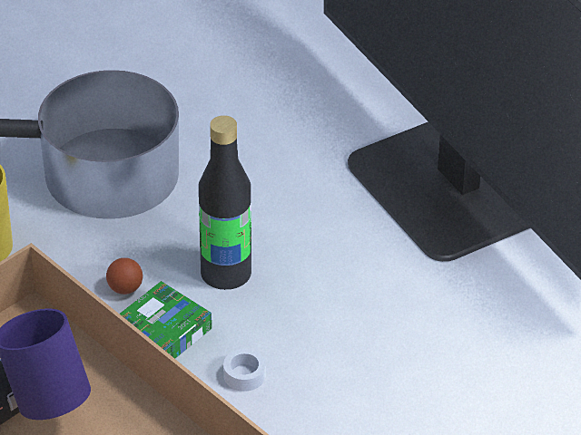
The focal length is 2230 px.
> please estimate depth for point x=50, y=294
2.57 m
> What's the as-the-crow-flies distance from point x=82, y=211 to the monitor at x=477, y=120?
0.49 m
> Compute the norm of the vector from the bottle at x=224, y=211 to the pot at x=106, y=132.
0.34 m
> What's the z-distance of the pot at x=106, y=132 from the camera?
2.80 m
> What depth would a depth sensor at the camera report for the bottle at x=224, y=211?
2.52 m
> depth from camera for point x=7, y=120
2.67 m
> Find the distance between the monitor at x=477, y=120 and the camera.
2.59 m
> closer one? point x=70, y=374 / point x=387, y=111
point x=70, y=374
